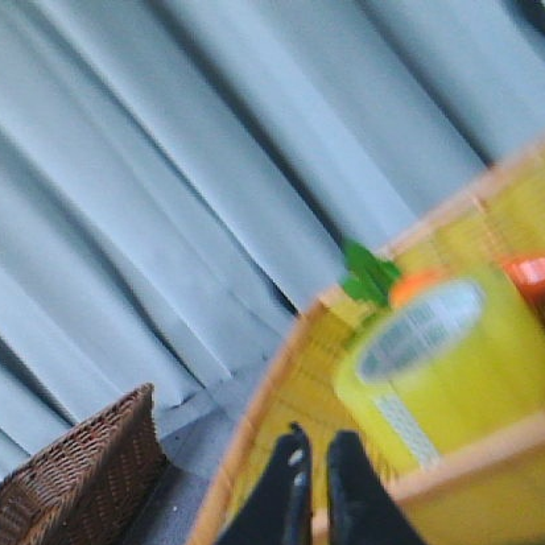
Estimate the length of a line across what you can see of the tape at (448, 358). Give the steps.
True span ≈ 10.8 cm
Edges: (351, 414), (537, 321)
Apparent span = √((537 - 351)² + (414 - 321)²) = 208 px
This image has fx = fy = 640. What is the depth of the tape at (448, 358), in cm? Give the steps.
Depth = focal length × true span / apparent span = 640 × 10.8 / 208 = 33.2 cm
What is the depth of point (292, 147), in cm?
65.2
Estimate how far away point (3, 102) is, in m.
0.642
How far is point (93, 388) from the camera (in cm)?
80.0
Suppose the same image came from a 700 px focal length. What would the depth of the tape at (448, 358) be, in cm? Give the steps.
Depth = focal length × true span / apparent span = 700 × 10.8 / 208 = 36.3 cm
